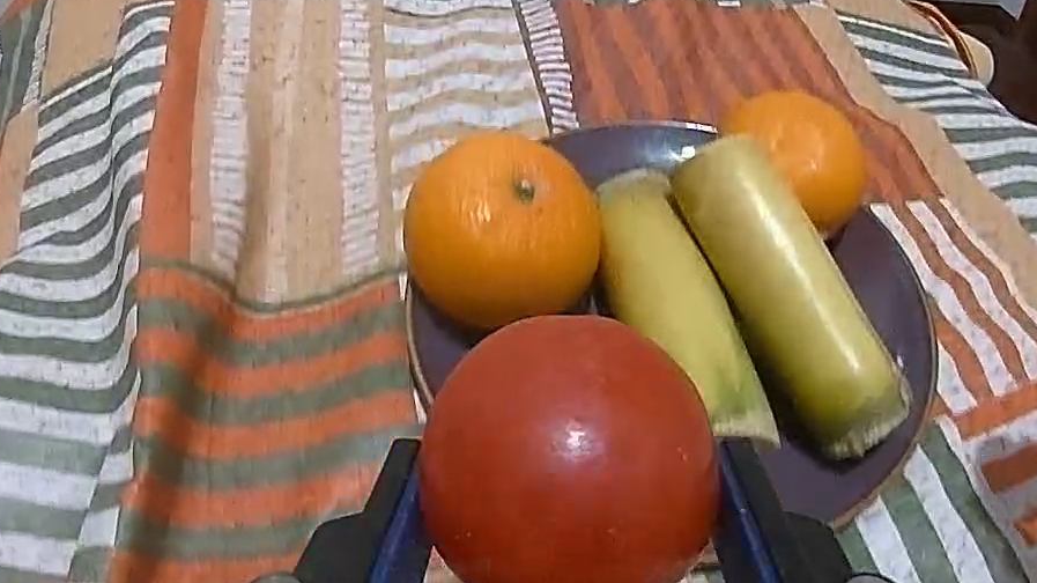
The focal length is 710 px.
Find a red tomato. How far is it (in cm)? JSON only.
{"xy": [564, 445], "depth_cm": 9.2}
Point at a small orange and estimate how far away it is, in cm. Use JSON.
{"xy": [501, 226], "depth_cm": 21.8}
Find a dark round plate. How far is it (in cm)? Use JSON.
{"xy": [815, 487], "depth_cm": 21.1}
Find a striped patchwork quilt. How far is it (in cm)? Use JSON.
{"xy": [96, 367], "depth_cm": 22.5}
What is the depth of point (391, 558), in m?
0.087
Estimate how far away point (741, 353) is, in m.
0.216
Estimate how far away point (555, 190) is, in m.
0.229
